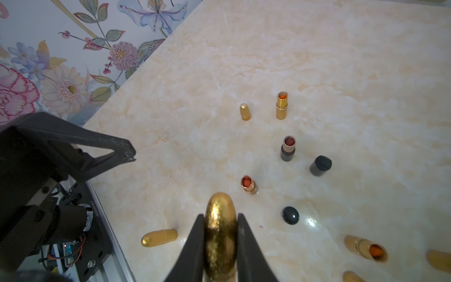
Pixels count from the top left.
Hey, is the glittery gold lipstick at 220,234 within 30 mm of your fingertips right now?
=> Yes
